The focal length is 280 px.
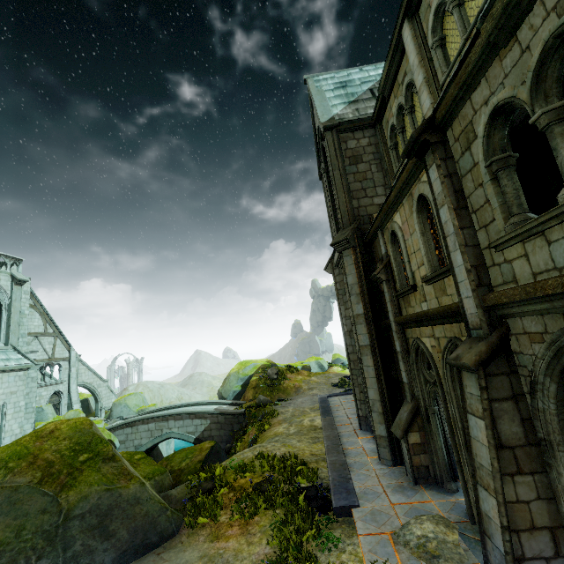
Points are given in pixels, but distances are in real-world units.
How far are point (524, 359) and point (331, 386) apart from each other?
78.1ft

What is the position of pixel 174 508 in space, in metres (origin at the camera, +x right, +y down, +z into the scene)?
(-3.60, 7.54, 9.41)

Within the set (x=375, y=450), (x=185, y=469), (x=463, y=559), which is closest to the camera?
(x=463, y=559)

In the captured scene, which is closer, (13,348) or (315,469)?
(315,469)

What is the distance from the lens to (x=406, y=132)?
425 inches

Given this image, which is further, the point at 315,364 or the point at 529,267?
the point at 315,364

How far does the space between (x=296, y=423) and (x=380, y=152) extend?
15.6 m

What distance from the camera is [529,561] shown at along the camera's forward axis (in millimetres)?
3914

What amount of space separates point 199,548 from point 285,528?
7.94 ft

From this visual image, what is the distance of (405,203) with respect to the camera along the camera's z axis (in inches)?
307

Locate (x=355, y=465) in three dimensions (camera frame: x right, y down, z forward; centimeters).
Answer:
(267, 668, 1025)

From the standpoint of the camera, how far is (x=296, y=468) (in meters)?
10.4

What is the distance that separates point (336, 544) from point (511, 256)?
7076 millimetres

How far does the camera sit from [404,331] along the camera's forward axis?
30.6 feet

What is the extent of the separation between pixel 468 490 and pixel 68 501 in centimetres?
1012

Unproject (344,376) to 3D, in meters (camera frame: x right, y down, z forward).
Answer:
(6.80, 10.37, 30.86)

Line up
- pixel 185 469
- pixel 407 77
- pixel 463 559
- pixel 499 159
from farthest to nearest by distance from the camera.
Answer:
pixel 185 469 > pixel 407 77 > pixel 463 559 > pixel 499 159

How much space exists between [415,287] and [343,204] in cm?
586

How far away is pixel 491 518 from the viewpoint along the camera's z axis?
14.1 feet

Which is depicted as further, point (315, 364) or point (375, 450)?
point (315, 364)

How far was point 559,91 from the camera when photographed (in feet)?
11.0

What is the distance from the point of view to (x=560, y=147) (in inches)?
131

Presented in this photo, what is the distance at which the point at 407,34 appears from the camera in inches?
339
